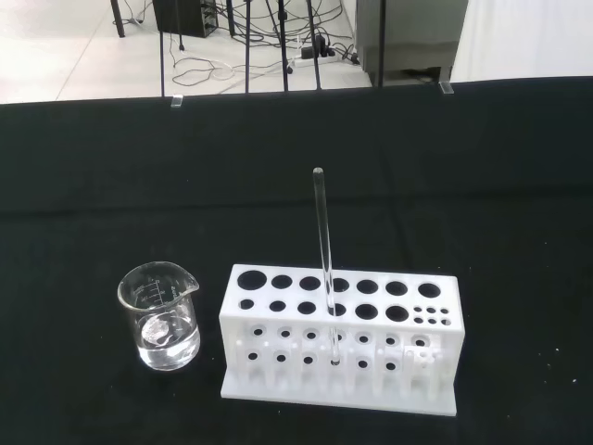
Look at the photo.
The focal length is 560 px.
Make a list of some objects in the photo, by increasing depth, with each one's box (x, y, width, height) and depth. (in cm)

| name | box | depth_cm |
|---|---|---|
| white test tube rack | [220, 264, 244, 151] | 54.3 |
| glass beaker | [118, 261, 82, 110] | 60.5 |
| white power strip | [294, 54, 48, 14] | 267.9 |

